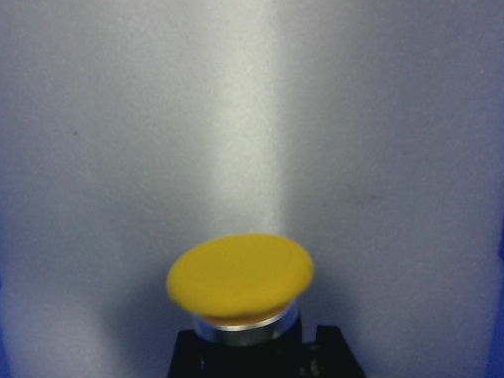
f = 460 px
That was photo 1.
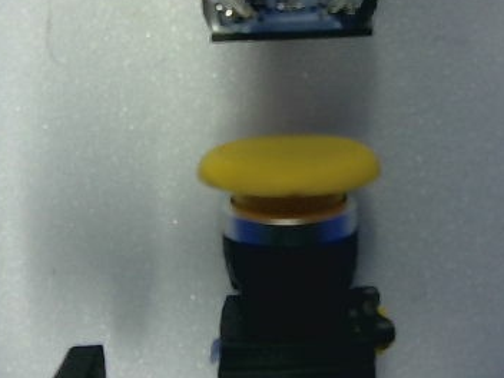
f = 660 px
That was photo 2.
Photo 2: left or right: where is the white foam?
right
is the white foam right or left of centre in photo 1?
left
